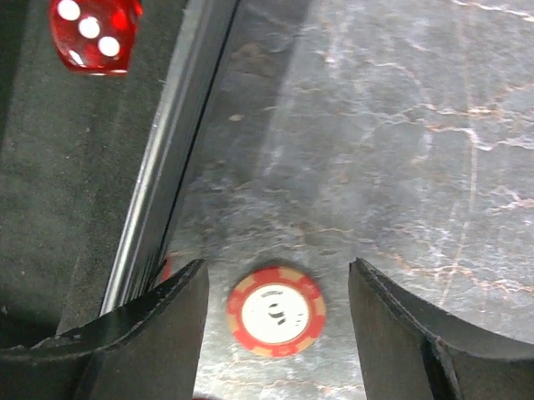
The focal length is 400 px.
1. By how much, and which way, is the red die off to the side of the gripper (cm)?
Left 5.8 centimeters
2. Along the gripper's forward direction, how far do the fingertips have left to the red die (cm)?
4.1 centimeters
